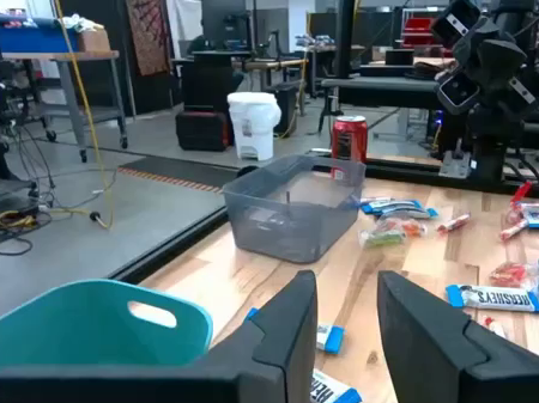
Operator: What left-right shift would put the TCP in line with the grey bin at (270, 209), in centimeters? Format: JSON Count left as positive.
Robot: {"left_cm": 6.2}
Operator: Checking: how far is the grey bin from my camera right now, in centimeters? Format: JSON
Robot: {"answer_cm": 46.0}
